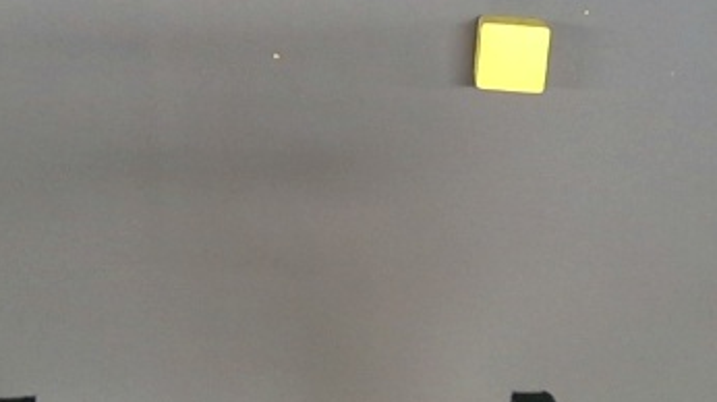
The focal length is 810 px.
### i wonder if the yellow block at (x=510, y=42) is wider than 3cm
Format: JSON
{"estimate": true}

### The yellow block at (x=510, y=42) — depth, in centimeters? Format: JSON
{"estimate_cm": 58.4}

